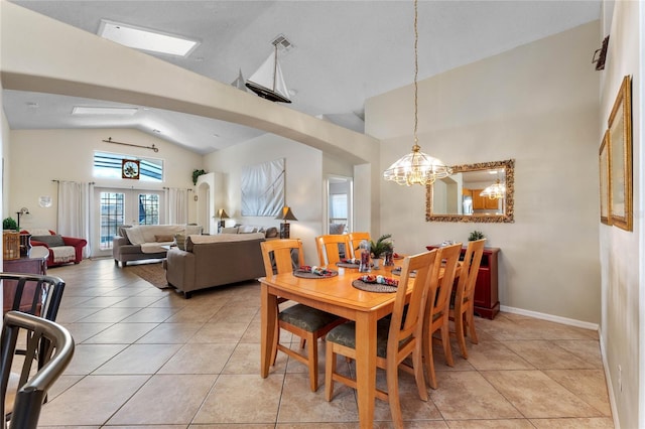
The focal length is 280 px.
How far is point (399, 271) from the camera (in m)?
2.328
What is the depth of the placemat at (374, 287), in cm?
186.6
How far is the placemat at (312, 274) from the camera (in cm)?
224.2
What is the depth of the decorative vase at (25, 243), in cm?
319.7
